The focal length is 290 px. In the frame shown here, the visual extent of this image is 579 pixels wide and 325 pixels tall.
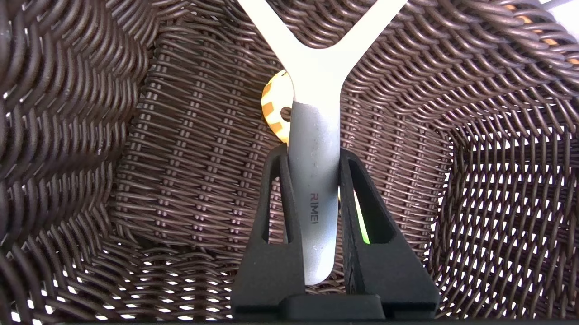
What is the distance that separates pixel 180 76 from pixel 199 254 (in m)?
0.10

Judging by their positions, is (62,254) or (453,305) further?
(453,305)

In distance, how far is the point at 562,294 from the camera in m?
0.17

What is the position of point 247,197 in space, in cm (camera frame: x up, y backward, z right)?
(-2.1, -18.3, -2.6)

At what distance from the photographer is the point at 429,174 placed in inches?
9.17

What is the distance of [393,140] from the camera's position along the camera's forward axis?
0.720ft

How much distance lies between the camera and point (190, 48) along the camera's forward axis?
165 mm

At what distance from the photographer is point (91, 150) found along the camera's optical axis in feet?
0.43

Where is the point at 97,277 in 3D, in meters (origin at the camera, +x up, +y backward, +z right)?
(-0.051, -0.128, -0.085)

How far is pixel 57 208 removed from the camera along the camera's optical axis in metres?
0.12

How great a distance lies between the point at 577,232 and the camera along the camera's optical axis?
0.564 feet

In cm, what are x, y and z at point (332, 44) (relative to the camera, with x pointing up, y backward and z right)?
(6.8, -16.4, 2.5)

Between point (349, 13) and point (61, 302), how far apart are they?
0.18 m

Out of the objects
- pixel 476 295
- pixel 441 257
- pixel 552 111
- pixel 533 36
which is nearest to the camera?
pixel 533 36

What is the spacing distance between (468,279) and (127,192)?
235 millimetres

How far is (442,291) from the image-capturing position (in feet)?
0.73

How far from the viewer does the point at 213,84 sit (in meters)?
0.17

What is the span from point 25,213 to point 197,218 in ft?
0.27

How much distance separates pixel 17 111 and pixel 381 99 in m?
0.20

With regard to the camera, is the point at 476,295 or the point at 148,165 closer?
the point at 148,165

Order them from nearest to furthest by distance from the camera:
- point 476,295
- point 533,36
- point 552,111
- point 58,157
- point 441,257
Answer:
point 58,157 < point 533,36 < point 552,111 < point 476,295 < point 441,257

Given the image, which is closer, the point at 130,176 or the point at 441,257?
the point at 130,176

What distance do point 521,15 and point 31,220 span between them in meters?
0.22
